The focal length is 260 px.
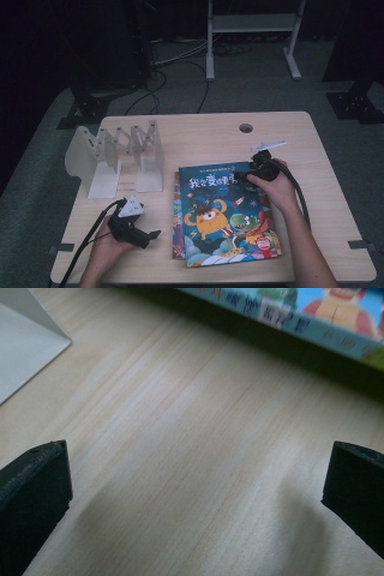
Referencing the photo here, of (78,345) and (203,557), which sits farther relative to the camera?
(78,345)

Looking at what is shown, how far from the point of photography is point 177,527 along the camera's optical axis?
0.10 metres

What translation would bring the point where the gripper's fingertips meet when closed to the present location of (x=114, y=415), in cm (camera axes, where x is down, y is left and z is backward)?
(-1.5, 3.8, -0.6)

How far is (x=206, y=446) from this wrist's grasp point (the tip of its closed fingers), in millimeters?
4

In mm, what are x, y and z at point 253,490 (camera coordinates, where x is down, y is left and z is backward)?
(23, -25, -107)

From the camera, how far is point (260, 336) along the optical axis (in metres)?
0.15

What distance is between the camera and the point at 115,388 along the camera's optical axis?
12.8cm

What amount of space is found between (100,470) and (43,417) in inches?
1.61

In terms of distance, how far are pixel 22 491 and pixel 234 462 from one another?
79 millimetres

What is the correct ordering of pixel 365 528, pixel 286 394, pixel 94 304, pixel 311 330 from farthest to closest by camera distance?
pixel 94 304 → pixel 286 394 → pixel 311 330 → pixel 365 528

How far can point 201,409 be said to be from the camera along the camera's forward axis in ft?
0.41

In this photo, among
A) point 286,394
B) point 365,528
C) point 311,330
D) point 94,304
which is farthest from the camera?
point 94,304

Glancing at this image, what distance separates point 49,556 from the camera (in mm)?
92

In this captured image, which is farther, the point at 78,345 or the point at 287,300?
the point at 78,345

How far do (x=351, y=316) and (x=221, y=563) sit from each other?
10.3cm

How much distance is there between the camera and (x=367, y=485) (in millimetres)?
74

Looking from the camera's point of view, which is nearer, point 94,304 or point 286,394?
point 286,394

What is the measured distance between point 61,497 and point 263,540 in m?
0.07

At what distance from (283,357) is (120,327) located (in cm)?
9.2

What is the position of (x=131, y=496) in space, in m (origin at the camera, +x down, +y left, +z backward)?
(0.026, 0.025, -0.103)

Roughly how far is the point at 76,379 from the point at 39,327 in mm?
45

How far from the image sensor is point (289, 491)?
107 millimetres

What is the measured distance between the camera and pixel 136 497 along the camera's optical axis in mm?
103

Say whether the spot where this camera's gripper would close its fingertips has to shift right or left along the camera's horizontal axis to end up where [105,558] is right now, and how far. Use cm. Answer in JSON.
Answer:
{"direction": "left", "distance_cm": 3.3}

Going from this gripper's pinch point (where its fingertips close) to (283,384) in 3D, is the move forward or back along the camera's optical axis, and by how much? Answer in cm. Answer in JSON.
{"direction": "forward", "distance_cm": 1.9}

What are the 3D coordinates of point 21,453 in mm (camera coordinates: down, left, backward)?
(9, 76, -109)

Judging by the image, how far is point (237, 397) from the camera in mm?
128
